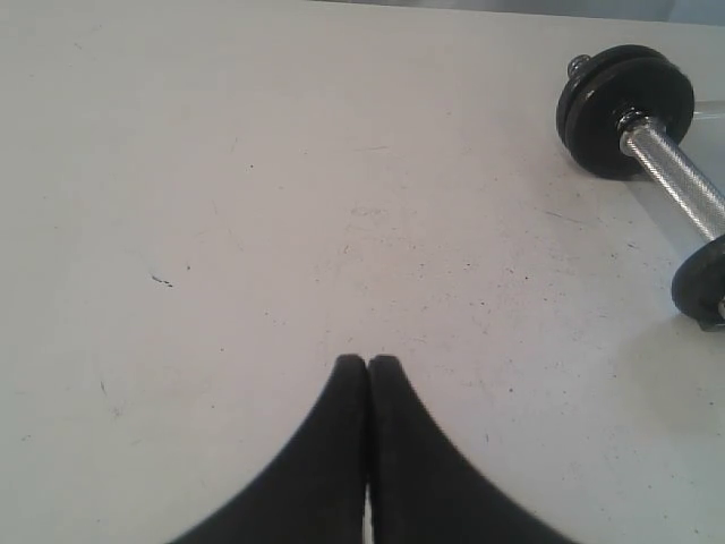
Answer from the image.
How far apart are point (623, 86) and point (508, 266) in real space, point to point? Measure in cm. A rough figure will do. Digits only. 17
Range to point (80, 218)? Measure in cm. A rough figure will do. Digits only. 33
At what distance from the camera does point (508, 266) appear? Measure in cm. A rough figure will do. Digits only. 33
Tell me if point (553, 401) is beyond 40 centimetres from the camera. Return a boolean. false
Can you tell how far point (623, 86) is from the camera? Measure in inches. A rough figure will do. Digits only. 15
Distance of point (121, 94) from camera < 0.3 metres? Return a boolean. false
